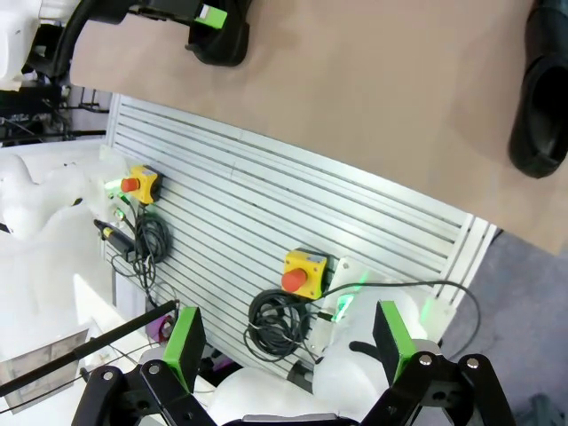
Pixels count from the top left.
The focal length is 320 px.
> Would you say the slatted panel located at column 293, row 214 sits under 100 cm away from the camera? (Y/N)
Y
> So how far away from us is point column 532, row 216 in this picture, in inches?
12.9 in
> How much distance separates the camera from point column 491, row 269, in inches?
44.1 in
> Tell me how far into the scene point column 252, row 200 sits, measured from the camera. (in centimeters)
68.7 cm
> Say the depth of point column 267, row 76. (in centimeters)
46.4 cm
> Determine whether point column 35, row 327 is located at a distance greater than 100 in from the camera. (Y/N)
N
